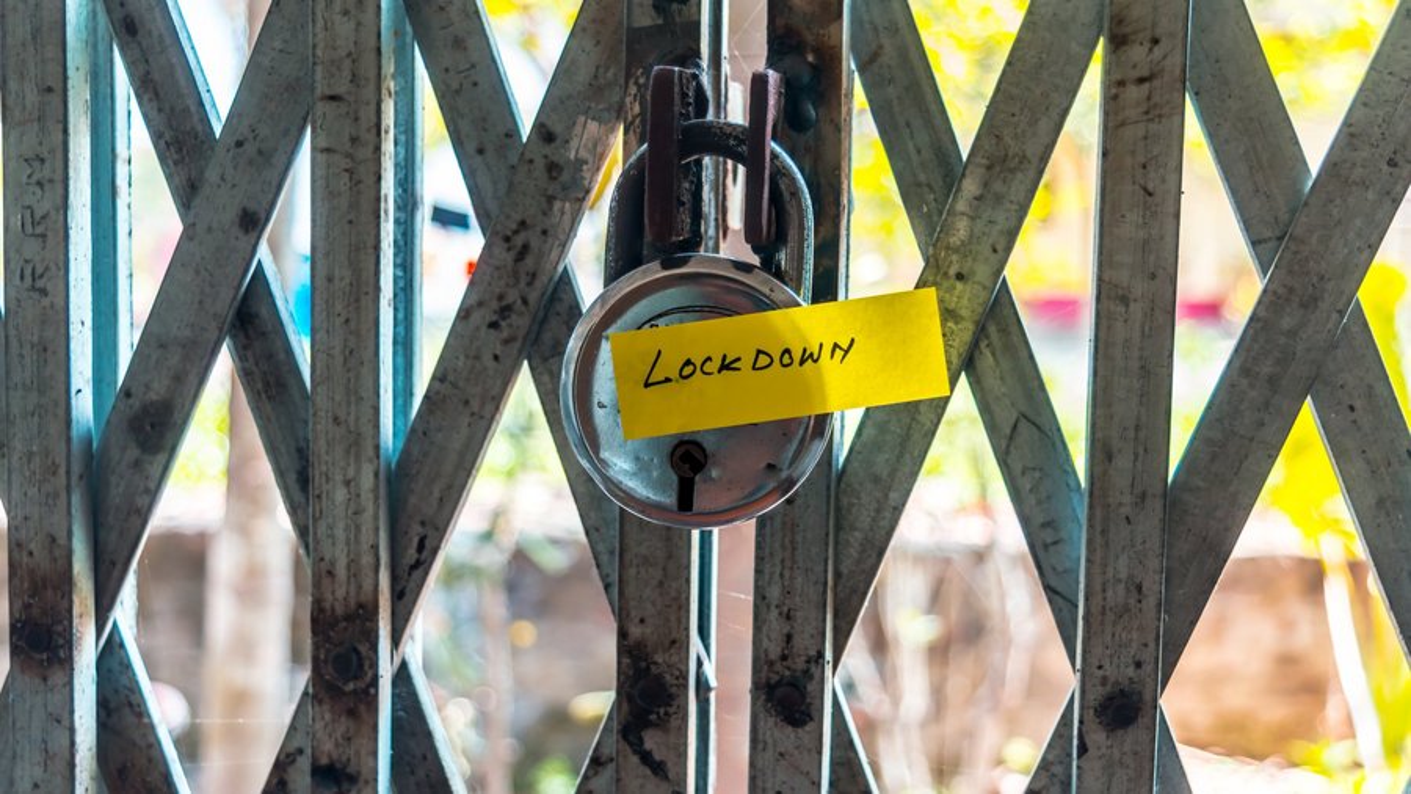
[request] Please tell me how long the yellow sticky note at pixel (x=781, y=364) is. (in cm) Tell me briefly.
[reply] 7.5 centimeters end to end.
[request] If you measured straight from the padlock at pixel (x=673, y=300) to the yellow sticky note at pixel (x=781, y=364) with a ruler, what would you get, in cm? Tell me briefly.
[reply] Around 2.9 centimeters.
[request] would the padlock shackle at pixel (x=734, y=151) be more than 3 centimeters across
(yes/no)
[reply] Yes
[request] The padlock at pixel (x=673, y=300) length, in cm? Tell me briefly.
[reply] Best guess, 9.4 centimeters.
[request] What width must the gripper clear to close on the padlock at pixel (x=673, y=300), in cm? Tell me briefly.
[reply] About 6.3 centimeters, judging by the image.
